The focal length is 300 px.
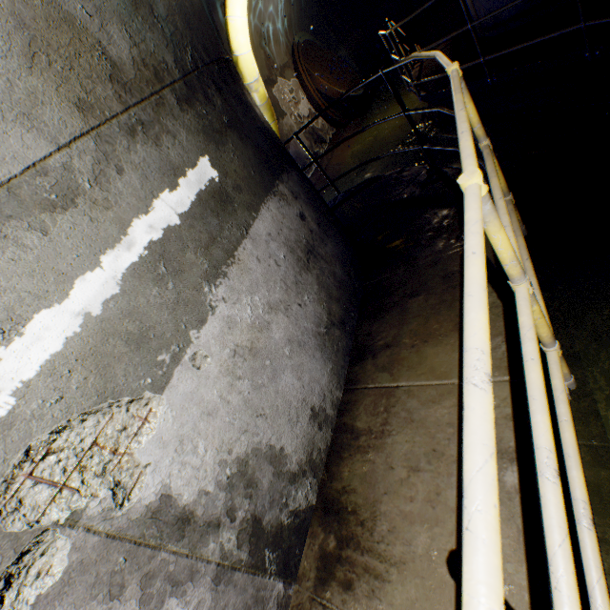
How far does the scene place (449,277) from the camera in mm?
2477

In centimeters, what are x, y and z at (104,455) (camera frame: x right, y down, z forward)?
(-83, 62, 126)

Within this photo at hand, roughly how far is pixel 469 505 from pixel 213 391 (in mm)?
1438

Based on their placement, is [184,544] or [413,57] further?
[413,57]

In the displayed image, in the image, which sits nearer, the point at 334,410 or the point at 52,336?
the point at 52,336

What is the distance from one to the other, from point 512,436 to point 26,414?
6.93ft

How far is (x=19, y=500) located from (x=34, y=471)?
0.09 metres

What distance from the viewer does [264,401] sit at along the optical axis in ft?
6.23

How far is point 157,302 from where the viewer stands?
5.05 ft

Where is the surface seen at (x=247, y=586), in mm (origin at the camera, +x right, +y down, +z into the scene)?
(-297, 1453, 1573)

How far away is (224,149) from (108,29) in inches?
31.5

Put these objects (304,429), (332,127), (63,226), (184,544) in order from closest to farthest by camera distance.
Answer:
1. (63,226)
2. (184,544)
3. (304,429)
4. (332,127)

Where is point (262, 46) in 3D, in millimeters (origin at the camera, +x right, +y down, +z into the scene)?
(-1130, -6894, 8125)

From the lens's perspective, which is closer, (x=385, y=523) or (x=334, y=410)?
(x=385, y=523)

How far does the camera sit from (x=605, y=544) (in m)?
1.67

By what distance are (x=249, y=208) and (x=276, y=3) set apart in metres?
9.72

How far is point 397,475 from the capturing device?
69.9 inches

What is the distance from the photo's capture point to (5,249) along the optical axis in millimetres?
1130

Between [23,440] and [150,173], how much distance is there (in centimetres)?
132

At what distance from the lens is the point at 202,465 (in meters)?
1.54

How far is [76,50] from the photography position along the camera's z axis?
139cm

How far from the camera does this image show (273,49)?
862 centimetres

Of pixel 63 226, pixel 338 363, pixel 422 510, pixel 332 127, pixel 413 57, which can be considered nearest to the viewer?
pixel 63 226
